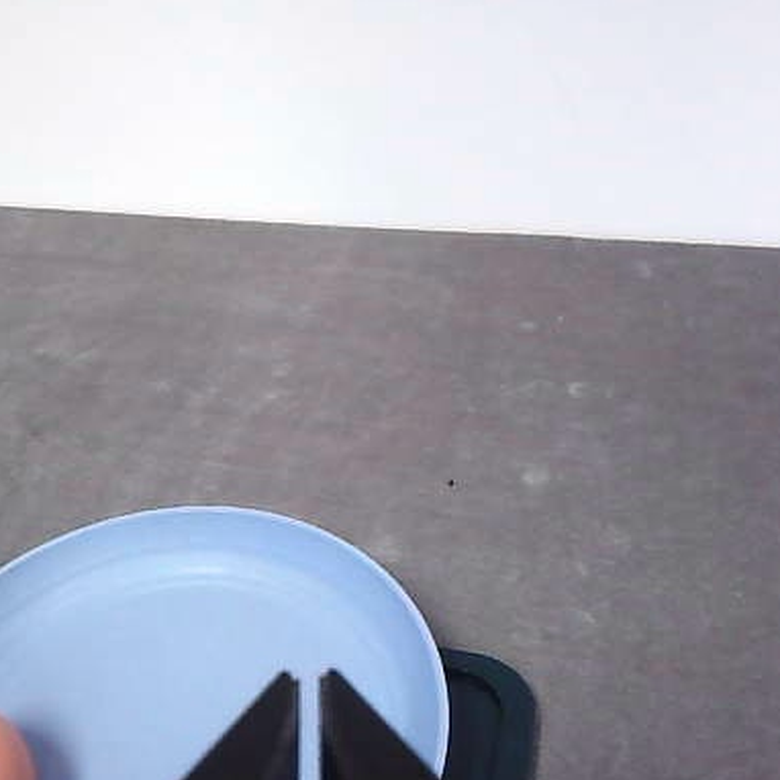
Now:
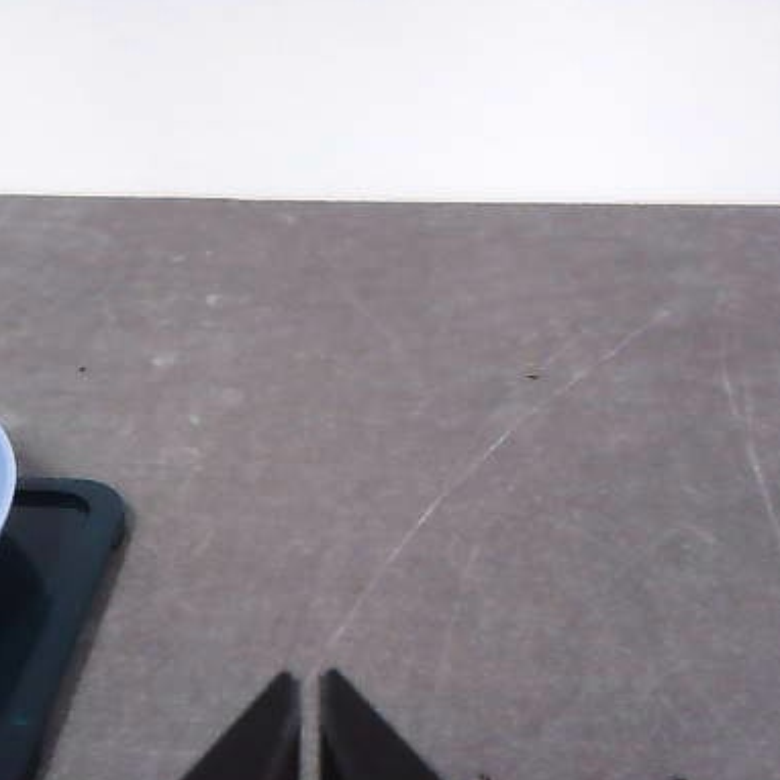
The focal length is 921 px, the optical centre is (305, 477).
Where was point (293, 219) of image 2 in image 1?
[648, 270]
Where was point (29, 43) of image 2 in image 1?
[382, 76]
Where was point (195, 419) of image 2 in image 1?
[582, 568]
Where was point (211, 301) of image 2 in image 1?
[573, 391]
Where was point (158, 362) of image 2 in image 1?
[530, 479]
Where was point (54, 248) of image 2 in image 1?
[398, 305]
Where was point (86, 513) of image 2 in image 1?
[498, 707]
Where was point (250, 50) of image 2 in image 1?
[622, 83]
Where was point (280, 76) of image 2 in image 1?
[653, 111]
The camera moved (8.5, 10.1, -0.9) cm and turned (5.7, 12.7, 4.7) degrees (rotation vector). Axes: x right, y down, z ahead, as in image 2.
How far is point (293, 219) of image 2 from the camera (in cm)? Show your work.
Match in image 1: (648, 270)
Lens distortion: small
Without the rotation = (648, 270) rotated by (-5.7, -12.7, -4.7) degrees = (413, 356)
Disparity in y = 356 - 219 = 137 px
Pixels from centre = 356 - 477 = -121 px
Depth = (focal length · move down - pixels from centre · move ahead) / disparity = (921 · 10.1 - (-121) · (-0.9)) / 137 = (9302.1 - 108.9) / 137 = 9193.2 / 137 = 67.1 cm
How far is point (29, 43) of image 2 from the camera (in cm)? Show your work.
Match in image 1: (382, 76)
Lens distortion: small
Without the rotation = (382, 76) rotated by (-5.7, -12.7, -4.7) degrees = (149, 181)
Disparity in y = 181 - 43 = 138 px
Pixels from centre = 181 - 477 = -296 px
Depth = (focal length · move down - pixels from centre · move ahead) / disparity = (921 · 10.1 - (-296) · (-0.9)) / 138 = (9302.1 - 266.4) / 138 = 9035.7 / 138 = 65.5 cm
